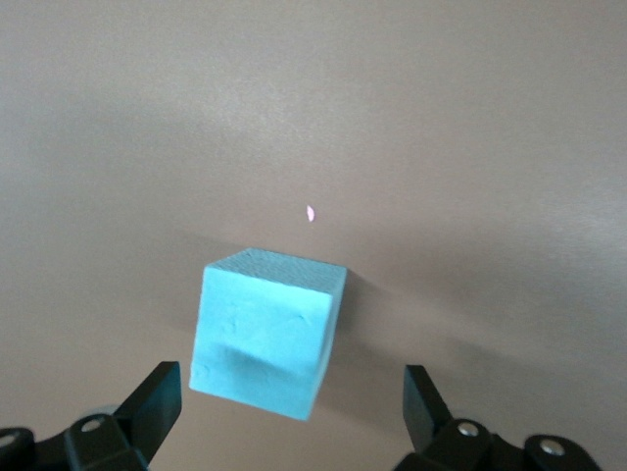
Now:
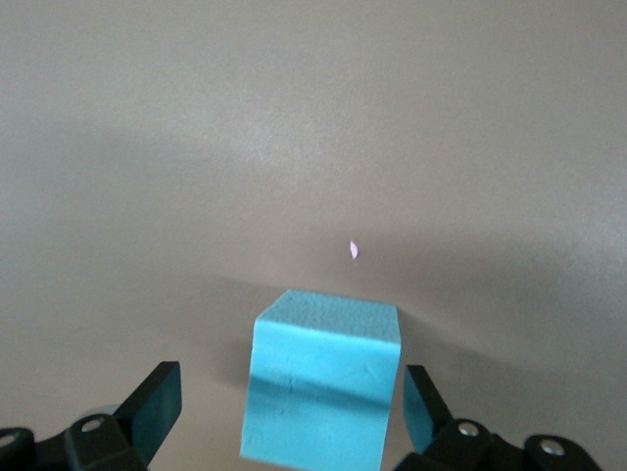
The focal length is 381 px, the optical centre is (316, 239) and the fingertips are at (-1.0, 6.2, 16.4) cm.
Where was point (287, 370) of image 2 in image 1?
[231, 313]
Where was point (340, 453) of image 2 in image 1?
[276, 390]
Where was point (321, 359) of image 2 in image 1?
[262, 305]
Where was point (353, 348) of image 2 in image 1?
[290, 296]
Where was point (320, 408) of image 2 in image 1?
[259, 349]
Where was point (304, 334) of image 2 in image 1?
[247, 281]
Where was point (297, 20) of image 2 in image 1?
out of view
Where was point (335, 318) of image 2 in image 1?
[282, 271]
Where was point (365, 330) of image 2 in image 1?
[305, 281]
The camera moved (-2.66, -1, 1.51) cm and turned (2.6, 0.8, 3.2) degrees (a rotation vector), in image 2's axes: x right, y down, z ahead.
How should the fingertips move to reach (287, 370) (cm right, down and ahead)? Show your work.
Same point in image 1: (231, 313)
Lens distortion: small
Without the rotation = (231, 313) rotated by (-2.6, -0.8, -3.2) degrees = (229, 336)
Shift in x = 229 − 287 = -58 px
Pixels from centre = 229 − 316 = -87 px
Depth = (focal length × move right − pixels from centre × move ahead) ÷ shift = (381 × (-2.66) − (-87) × 1.51) ÷ (-58) = (-1013.46 − (-131.37)) ÷ (-58) = -882.09 ÷ (-58) = 15.2 cm
Right of the camera = (x − centre x) × depth ÷ focal length = (287 − 316) × 15.2 ÷ 381 = -1.2 cm
Down from the camera = (y − centre y) × depth ÷ focal length = (370 − 239) × 15.2 ÷ 381 = 5.2 cm
Offset = (right, down, depth) − fingertips = (-1.2, 5.2, 15.2) − (-1.0, 6.2, 16.4) = (-0.2, -1.0, -1.2) cm
If I closed now, would that point be between the fingertips? maybe
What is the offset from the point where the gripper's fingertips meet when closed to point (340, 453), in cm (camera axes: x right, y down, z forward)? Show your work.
Same point in image 1: (276, 390)
Lens distortion: small
Without the rotation = (276, 390) rotated by (-2.6, -0.8, -3.2) degrees = (279, 413)
Shift in x = 279 − 340 = -61 px
Pixels from centre = 279 − 316 = -37 px
Depth = (focal length × move right − pixels from centre × move ahead) ÷ shift = (381 × (-2.66) − (-37) × 1.51) ÷ (-61) = (-1013.46 − (-55.87)) ÷ (-61) = -957.59 ÷ (-61) = 15.7 cm
Right of the camera = (x − centre x) × depth ÷ focal length = (340 − 316) × 15.7 ÷ 381 = 1.0 cm
Down from the camera = (y − centre y) × depth ÷ focal length = (453 − 239) × 15.7 ÷ 381 = 8.8 cm
Offset = (right, down, depth) − fingertips = (1.0, 8.8, 15.7) − (-1.0, 6.2, 16.4) = (2.0, 2.6, -0.7) cm
If I closed now, would that point be between the fingertips? no
